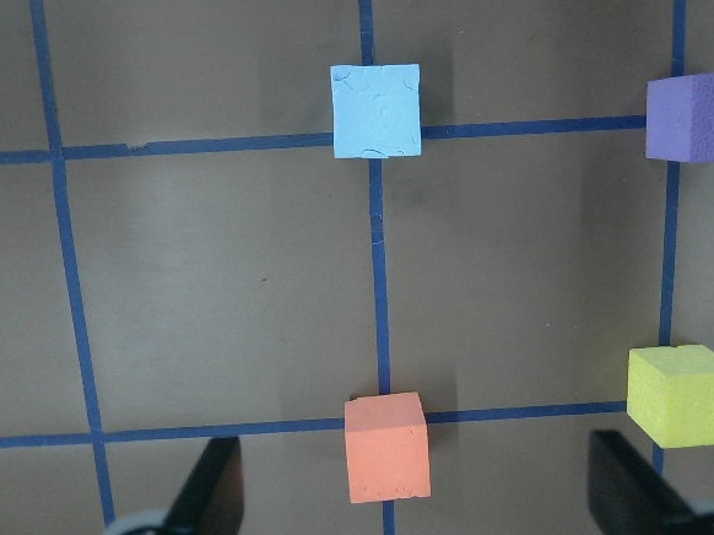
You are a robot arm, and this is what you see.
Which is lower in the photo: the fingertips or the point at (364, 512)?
the point at (364, 512)
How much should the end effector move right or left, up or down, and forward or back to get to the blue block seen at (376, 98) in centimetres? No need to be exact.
left by 1 / up by 13 / forward by 23
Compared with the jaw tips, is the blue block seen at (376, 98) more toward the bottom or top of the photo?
top
